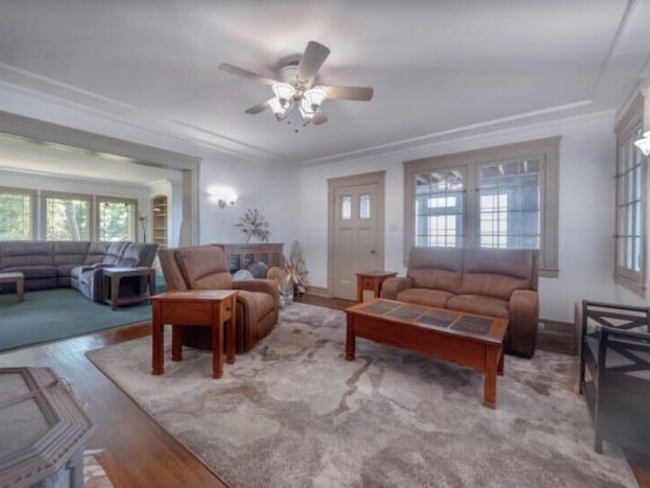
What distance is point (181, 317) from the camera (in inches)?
95.6

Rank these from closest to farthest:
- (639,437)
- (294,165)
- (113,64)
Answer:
(639,437) → (113,64) → (294,165)

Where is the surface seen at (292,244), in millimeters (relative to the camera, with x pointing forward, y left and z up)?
(6268, 663, 1)

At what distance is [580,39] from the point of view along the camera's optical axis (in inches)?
87.5

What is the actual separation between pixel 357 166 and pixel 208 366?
13.6ft

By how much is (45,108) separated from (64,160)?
12.0ft

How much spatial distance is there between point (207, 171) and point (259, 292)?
2256 mm

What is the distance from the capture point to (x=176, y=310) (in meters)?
2.43

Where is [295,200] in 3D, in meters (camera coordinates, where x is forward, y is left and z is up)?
(6.32, 0.60, 0.90)

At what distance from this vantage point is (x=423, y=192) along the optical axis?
4846mm

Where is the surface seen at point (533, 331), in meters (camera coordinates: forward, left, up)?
(2.78, -1.88, -0.79)

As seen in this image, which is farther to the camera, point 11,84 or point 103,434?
point 11,84

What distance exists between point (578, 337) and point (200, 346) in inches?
136

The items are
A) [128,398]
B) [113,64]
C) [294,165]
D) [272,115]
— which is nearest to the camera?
[128,398]

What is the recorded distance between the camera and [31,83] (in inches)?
111

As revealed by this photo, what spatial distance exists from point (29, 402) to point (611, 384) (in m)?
2.45

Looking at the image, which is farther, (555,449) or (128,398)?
(128,398)

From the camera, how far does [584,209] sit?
361 centimetres

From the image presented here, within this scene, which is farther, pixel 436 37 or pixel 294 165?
pixel 294 165

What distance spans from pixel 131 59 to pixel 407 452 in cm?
340

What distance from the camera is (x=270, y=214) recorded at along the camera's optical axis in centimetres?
578

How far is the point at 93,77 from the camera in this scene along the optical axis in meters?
2.77

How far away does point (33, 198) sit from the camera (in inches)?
279
